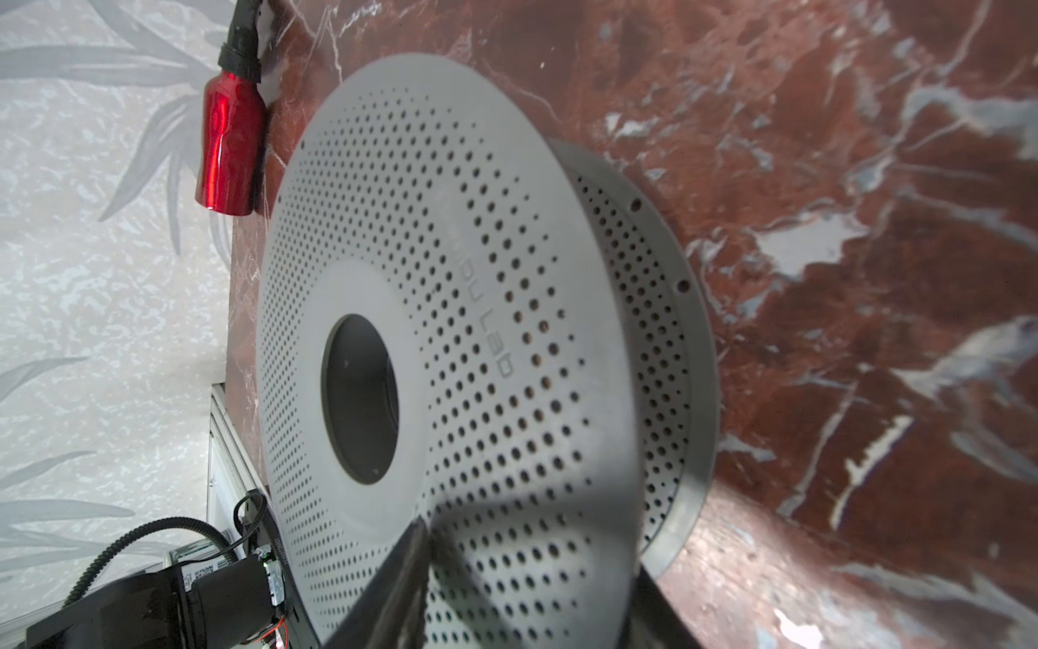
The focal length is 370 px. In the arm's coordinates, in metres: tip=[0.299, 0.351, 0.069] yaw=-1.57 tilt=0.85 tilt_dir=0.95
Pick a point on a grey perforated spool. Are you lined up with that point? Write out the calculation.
Grey perforated spool: pixel (449, 253)
Going straight down, the gripper lands at: (501, 535)
Gap right in the image ~ -0.005 m
Gap up in the image ~ 0.067 m
Image right, in the arm's axes = (cos(yaw), sin(yaw)) = (cos(-1.57), sin(-1.57)) = (0.001, -1.000)
Image up, in the arm's axes = (-sin(yaw), cos(yaw)) = (1.000, 0.001)
Move = gap right * image right + gap up * image up = -0.005 * (0.001, -1.000) + 0.067 * (1.000, 0.001) = (0.067, 0.005) m
New position = tip + move = (0.299, 0.351) + (0.067, 0.005) = (0.366, 0.356) m
Length of the move = sqrt(0.067**2 + 0.005**2) = 0.067 m
Lined up (within 0.02 m)? 0.067 >= 0.02, so no
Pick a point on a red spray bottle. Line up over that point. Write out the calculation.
Red spray bottle: pixel (227, 152)
Going straight down, the gripper lands at: (501, 535)
Gap right in the image ~ -0.362 m
Gap up in the image ~ 0.201 m
Image right, in the arm's axes = (cos(yaw), sin(yaw)) = (cos(-1.57), sin(-1.57)) = (0.001, -1.000)
Image up, in the arm's axes = (-sin(yaw), cos(yaw)) = (1.000, 0.001)
Move = gap right * image right + gap up * image up = -0.362 * (0.001, -1.000) + 0.201 * (1.000, 0.001) = (0.201, 0.362) m
New position = tip + move = (0.299, 0.351) + (0.201, 0.362) = (0.500, 0.713) m
Length of the move = sqrt(0.201**2 + 0.362**2) = 0.414 m
Lined up to begin with (within 0.02 m)? 0.414 >= 0.02, so no
